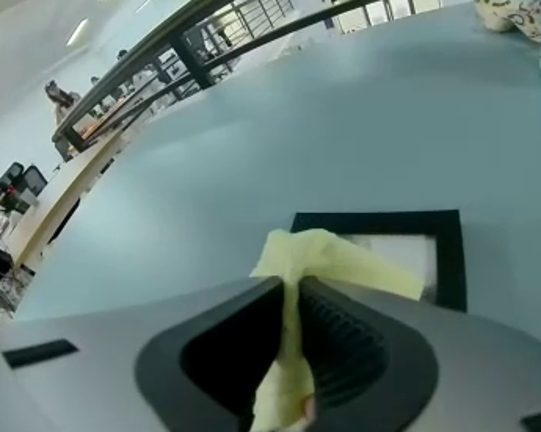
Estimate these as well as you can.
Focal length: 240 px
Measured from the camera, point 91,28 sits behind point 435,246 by 341 centimetres.
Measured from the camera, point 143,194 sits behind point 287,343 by 25 centimetres.
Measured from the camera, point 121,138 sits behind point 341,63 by 76 centimetres.
